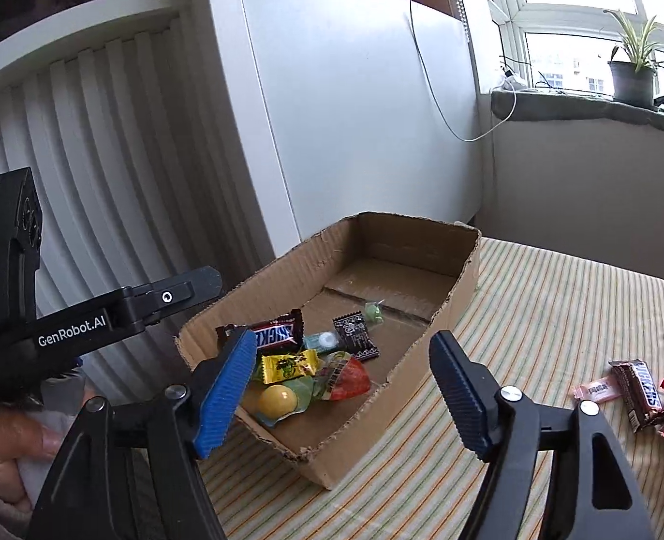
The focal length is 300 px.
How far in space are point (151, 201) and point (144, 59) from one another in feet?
0.609

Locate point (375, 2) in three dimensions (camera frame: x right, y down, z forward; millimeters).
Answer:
(60, -390, 301)

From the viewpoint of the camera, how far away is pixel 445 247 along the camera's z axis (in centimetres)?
29.9

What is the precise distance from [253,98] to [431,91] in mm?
371

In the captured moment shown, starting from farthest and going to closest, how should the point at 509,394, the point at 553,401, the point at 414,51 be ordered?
1. the point at 414,51
2. the point at 553,401
3. the point at 509,394

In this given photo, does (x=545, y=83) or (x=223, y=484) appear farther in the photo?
(x=545, y=83)

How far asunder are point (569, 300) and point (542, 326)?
0.053 metres

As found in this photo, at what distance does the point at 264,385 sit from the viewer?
23.7 cm

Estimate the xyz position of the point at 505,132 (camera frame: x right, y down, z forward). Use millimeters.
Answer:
(435, -339, 596)

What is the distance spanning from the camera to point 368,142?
1.216 ft

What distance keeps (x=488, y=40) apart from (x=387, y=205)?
2.380ft

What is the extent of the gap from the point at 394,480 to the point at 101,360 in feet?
1.254

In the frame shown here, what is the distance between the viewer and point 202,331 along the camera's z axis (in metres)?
0.244

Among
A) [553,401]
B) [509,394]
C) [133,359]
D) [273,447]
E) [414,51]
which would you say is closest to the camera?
[509,394]

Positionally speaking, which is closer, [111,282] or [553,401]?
[553,401]

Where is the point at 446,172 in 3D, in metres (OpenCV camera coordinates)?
(0.231, -0.195, 0.549)

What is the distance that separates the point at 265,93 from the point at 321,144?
0.303ft

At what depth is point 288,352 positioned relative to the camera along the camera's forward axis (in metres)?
0.256

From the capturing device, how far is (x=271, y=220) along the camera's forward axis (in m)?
0.288

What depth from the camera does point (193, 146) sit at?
0.322m

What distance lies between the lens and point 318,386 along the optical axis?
20.9 centimetres

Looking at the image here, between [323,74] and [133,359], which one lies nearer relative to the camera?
[323,74]

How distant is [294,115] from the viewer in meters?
0.279
